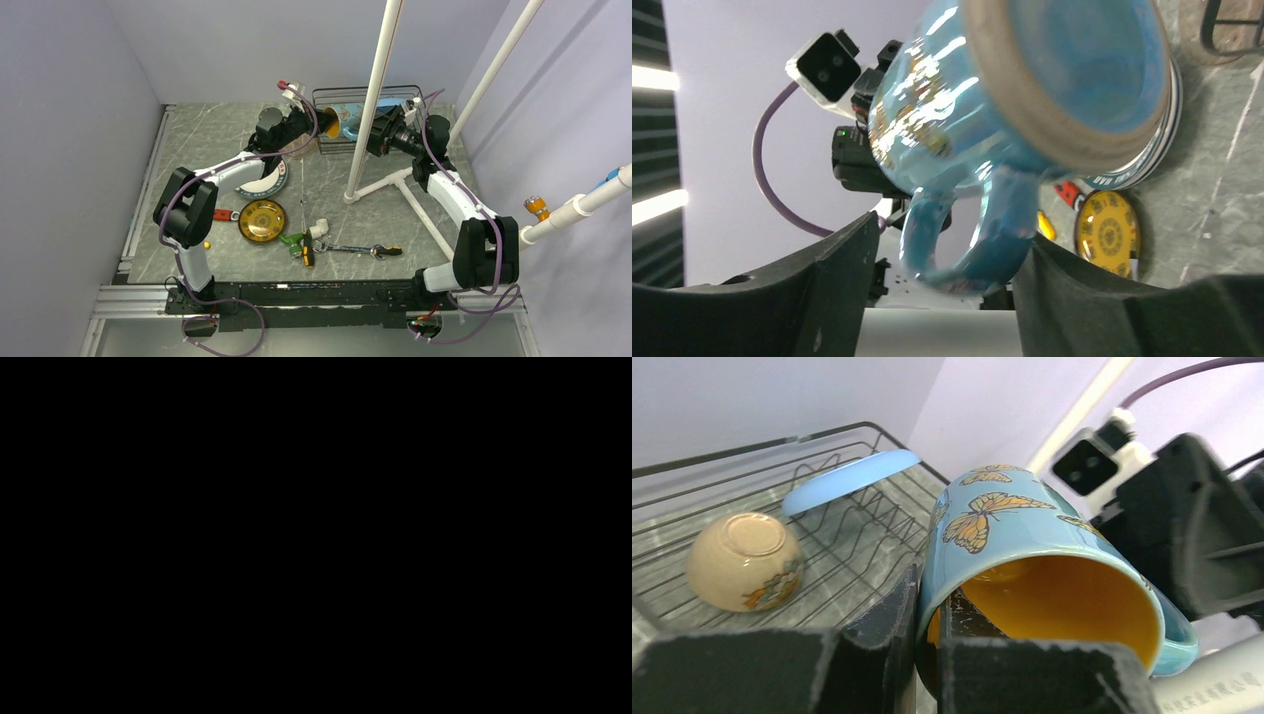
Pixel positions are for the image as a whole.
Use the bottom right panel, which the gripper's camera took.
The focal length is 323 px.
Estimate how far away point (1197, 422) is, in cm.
48.3
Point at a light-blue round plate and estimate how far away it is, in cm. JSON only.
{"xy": [851, 479], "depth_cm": 37.0}
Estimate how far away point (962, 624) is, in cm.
8.2
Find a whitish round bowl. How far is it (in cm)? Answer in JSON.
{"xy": [743, 561], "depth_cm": 31.0}
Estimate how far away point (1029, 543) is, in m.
0.096
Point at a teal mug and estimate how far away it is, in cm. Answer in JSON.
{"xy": [1004, 528], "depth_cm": 10.7}
